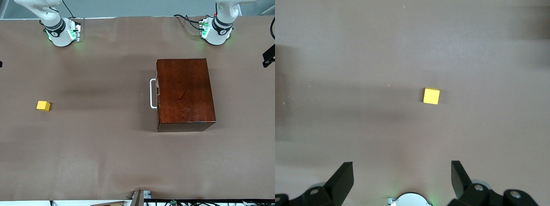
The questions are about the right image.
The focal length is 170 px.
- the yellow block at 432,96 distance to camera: 57.3 centimetres
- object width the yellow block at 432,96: 5.4 centimetres
